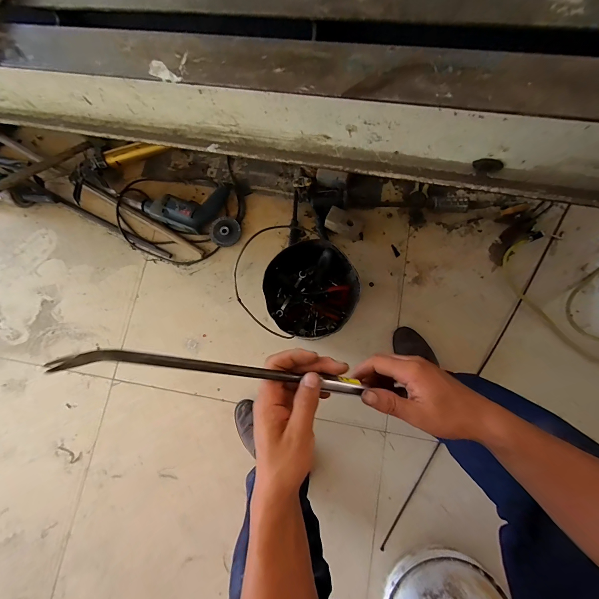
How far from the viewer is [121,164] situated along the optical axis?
36.96 inches

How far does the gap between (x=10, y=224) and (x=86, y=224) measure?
26.9 cm

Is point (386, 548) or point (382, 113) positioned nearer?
point (382, 113)

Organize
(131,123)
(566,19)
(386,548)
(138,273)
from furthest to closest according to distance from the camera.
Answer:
(138,273), (386,548), (131,123), (566,19)

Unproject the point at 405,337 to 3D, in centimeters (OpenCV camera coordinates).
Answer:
(30.3, 10.8, 81.8)

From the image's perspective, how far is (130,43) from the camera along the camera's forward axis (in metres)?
0.408

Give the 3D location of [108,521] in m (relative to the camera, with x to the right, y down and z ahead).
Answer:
(-0.529, 0.615, 0.795)

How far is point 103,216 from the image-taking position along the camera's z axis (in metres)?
0.961

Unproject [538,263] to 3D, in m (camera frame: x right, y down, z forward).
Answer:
(0.749, -0.112, 0.901)

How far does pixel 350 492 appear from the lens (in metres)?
0.793

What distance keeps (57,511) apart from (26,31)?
1098 mm

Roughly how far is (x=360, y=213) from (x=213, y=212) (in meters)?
0.463

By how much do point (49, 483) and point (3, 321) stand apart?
519mm

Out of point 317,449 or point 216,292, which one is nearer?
point 317,449

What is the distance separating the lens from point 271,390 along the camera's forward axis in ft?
0.912

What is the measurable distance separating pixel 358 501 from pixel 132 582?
63.9cm

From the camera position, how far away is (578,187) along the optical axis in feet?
1.348

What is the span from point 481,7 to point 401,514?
1.023 m

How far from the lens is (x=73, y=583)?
0.775 metres

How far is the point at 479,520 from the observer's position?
0.745 meters

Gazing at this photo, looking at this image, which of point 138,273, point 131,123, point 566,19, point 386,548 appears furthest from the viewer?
point 138,273

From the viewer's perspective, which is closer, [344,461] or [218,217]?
[344,461]

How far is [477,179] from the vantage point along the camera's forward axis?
42.9 cm
